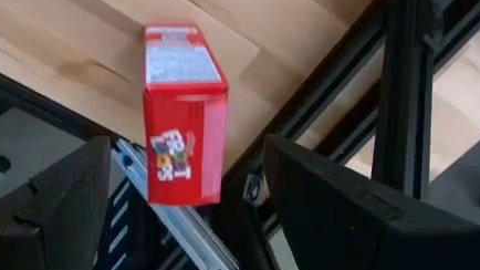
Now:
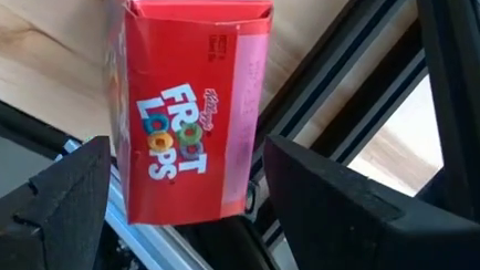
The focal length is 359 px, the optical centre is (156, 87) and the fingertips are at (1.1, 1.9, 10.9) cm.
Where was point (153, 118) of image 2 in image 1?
[158, 146]
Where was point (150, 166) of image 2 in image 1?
[158, 172]
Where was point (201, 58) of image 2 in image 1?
[184, 116]
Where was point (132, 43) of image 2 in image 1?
[146, 106]
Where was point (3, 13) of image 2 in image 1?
[75, 53]
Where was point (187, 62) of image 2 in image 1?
[176, 118]
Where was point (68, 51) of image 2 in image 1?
[118, 76]
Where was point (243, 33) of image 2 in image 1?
[208, 104]
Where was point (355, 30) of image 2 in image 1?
[343, 63]
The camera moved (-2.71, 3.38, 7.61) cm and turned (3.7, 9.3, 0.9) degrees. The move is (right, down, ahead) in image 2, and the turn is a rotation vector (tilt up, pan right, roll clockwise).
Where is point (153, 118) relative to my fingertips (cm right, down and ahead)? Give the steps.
In image 1: (158, 146)
Lens distortion: small
Without the rotation = (158, 146) rotated by (-3.7, -9.3, -0.9) degrees = (100, 171)
Shift in x = 100 - 153 = -53 px
Pixels from centre = 100 - 156 = -56 px
Depth = (focal length * move right - pixels from centre * move ahead) / shift = (359 * (-2.71) - (-56) * 7.61) / (-53) = (-972.89 - (-426.16)) / (-53) = -546.73 / (-53) = 10.3 cm
Right of the camera = (x - centre x) * depth / focal length = (153 - 156) * 10.3 / 359 = -0.1 cm
Down from the camera = (y - centre y) * depth / focal length = (118 - 87) * 10.3 / 359 = 0.9 cm
From the fingertips = (right, down, depth) - fingertips = (-0.1, 0.9, 10.3) - (1.1, 1.9, 10.9) = (-1.2, -1.0, -0.6) cm
If I closed now, would that point be between the fingertips? maybe
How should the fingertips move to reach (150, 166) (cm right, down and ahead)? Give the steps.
In image 1: (158, 172)
Lens distortion: small
Without the rotation = (158, 172) rotated by (-3.7, -9.3, -0.9) degrees = (100, 199)
Shift in x = 100 - 150 = -50 px
Pixels from centre = 100 - 156 = -56 px
Depth = (focal length * move right - pixels from centre * move ahead) / shift = (359 * (-2.71) - (-56) * 7.61) / (-50) = (-972.89 - (-426.16)) / (-50) = -546.73 / (-50) = 10.9 cm
Right of the camera = (x - centre x) * depth / focal length = (150 - 156) * 10.9 / 359 = -0.2 cm
Down from the camera = (y - centre y) * depth / focal length = (166 - 87) * 10.9 / 359 = 2.4 cm
From the fingertips = (right, down, depth) - fingertips = (-0.2, 2.4, 10.9) - (1.1, 1.9, 10.9) = (-1.3, 0.5, 0.0) cm
If I closed now, would that point be between the fingertips? yes
